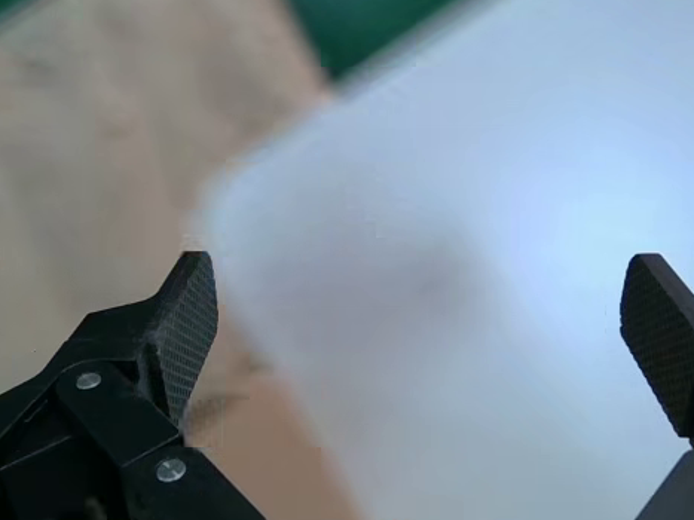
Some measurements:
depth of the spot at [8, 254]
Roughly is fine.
~16 inches
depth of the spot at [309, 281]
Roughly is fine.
~15 inches
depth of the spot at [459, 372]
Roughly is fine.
~15 inches
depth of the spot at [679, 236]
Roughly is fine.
~14 inches
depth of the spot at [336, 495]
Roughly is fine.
~15 inches
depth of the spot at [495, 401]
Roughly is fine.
~15 inches
